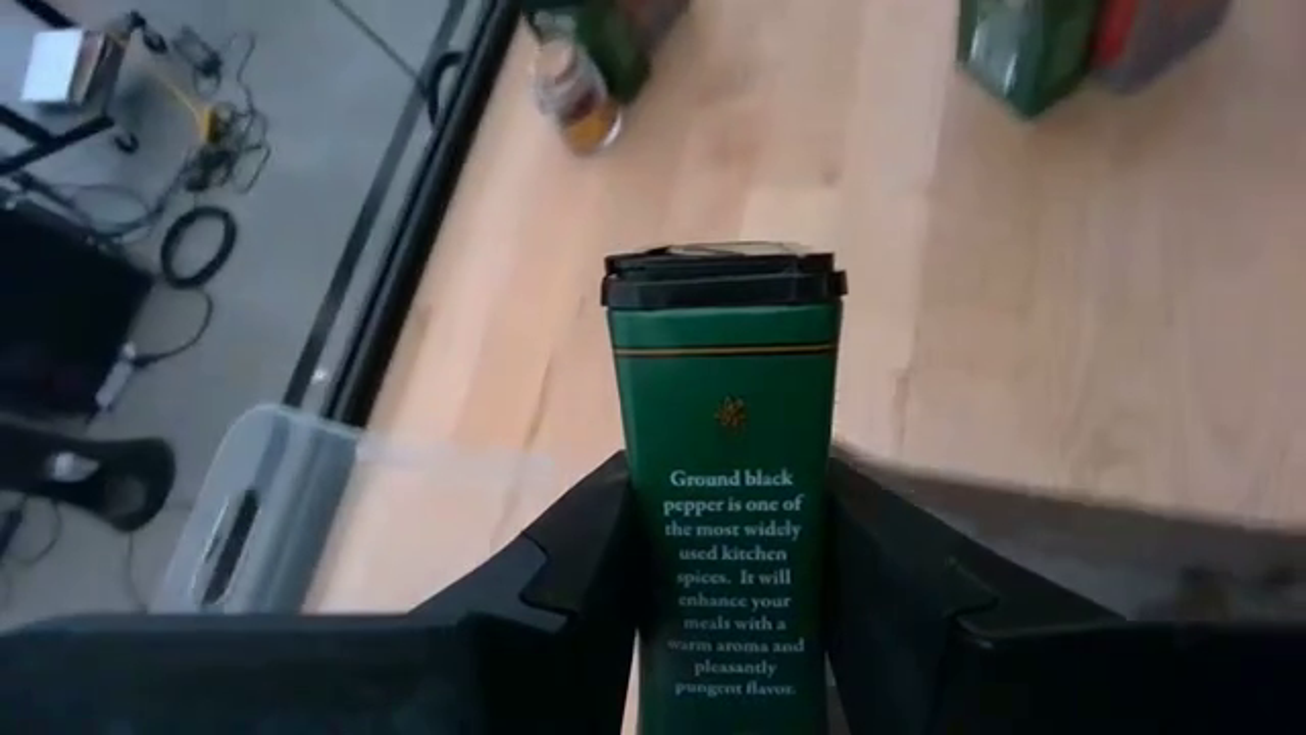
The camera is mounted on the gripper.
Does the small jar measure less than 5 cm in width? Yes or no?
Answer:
Yes.
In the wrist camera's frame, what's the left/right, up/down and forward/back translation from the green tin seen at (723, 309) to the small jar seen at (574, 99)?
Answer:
Left 5.6 cm, up 15.0 cm, forward 29.8 cm.
